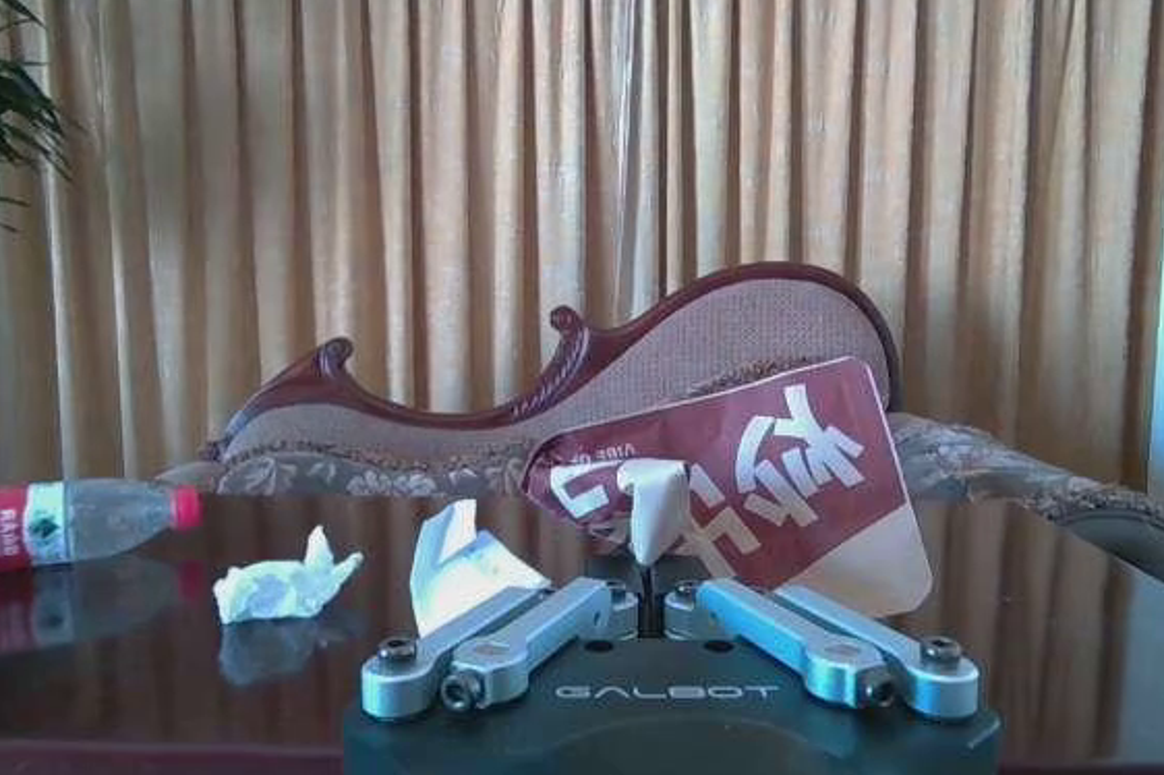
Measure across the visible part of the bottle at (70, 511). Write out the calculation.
Actual span ≈ 5.9 cm
Opposite edges: (67, 482), (75, 560)
Span in pixels = √((75 - 67)² + (560 - 482)²) = 78 px
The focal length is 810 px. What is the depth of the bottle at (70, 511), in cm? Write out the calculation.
Distance = focal length · actual span / span in pixels = 810 · 5.9 / 78 = 61.3 cm
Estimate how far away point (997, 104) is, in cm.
242.4
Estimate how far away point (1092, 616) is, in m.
0.516
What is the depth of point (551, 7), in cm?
238.1
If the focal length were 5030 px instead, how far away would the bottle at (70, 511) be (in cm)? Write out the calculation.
Distance = focal length · actual span / span in pixels = 5030 · 5.9 / 78 = 380.5 cm
